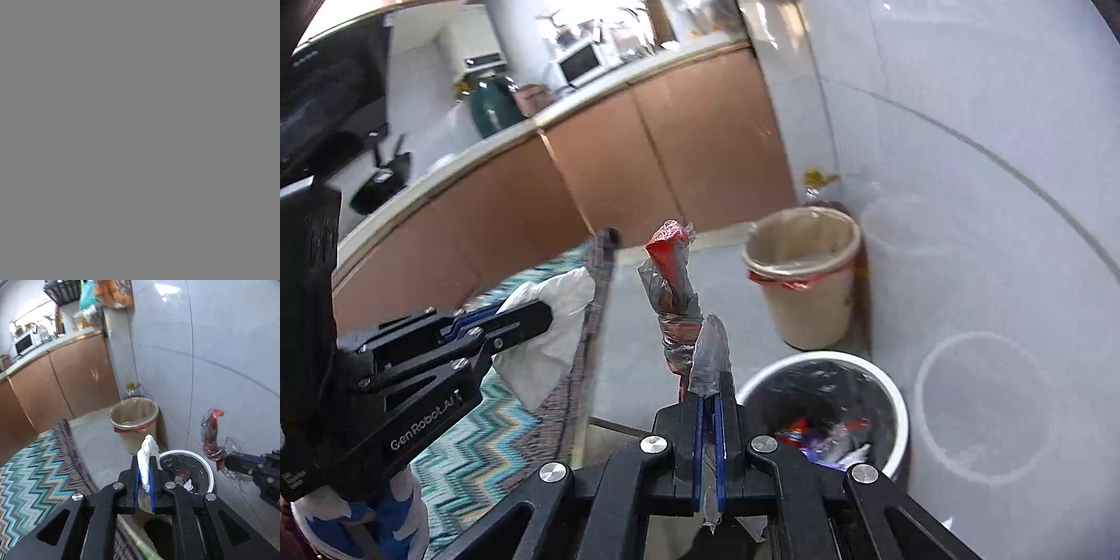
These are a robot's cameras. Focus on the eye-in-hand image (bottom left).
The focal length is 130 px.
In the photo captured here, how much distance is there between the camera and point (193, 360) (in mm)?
332

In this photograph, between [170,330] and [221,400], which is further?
[170,330]

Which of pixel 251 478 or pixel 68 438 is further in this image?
pixel 68 438

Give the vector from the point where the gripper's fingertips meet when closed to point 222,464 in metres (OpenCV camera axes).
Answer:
(0.095, 0.013, 0.002)

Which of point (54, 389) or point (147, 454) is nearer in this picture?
point (147, 454)

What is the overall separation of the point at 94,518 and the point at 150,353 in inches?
25.62

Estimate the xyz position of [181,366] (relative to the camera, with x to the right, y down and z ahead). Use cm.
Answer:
(13.6, -17.8, 40.0)

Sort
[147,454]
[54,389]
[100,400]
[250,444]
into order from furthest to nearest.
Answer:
[100,400], [54,389], [250,444], [147,454]

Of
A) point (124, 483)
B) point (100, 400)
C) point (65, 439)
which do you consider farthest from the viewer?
point (100, 400)

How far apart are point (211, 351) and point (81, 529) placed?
36.5 cm

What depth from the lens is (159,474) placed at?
90mm

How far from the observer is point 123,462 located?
2.608 ft

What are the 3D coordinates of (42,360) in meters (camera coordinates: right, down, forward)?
(-0.747, -0.461, 0.728)

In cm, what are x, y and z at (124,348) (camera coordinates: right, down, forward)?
(-10.8, -47.3, 77.6)

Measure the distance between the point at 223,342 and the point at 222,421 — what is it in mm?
203

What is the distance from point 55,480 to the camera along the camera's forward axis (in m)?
0.22

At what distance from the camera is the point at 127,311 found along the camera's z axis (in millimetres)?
613

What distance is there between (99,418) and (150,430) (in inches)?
25.42

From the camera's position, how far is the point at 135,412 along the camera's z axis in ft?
2.79

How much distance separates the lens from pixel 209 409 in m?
0.34

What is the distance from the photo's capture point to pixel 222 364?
0.24 metres

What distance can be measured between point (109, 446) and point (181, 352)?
765 millimetres

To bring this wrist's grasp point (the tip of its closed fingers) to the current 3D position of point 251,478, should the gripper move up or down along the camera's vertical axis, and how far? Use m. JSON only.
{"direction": "down", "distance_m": 0.019}

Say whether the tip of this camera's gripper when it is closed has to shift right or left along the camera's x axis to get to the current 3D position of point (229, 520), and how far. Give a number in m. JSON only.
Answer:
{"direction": "right", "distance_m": 0.042}

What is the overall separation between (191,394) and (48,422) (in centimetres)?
120.0

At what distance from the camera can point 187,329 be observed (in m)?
0.29

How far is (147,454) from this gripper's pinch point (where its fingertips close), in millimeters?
15
